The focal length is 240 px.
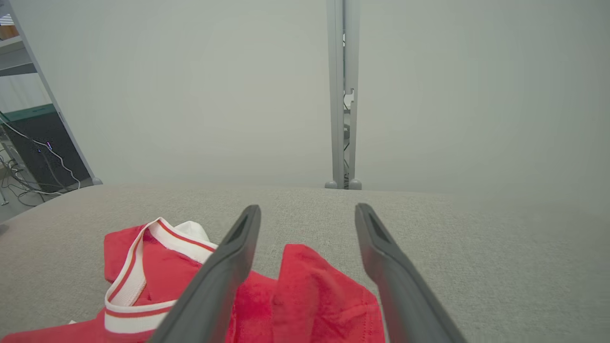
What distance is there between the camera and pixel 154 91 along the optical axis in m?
0.722

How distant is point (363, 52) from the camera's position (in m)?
0.568

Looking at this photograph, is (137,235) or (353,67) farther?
(353,67)

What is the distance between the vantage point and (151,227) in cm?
26.5

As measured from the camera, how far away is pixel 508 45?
0.493m

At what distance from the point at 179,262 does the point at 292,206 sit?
19.0cm

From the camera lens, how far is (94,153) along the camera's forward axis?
2.943ft

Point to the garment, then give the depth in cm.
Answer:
[310,286], 15.6 cm

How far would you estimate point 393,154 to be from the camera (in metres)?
0.672

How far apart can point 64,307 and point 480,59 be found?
2.704ft

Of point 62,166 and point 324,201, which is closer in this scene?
point 324,201

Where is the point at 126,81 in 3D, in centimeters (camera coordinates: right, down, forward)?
(-55.6, -34.3, 72.5)

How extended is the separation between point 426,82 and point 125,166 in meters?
1.055

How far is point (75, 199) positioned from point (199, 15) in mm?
531

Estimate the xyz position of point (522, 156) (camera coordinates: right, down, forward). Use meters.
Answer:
(0.567, -0.091, 0.593)

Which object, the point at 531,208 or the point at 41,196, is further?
the point at 41,196

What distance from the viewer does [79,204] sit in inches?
17.88

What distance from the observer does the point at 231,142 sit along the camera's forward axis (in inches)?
29.55
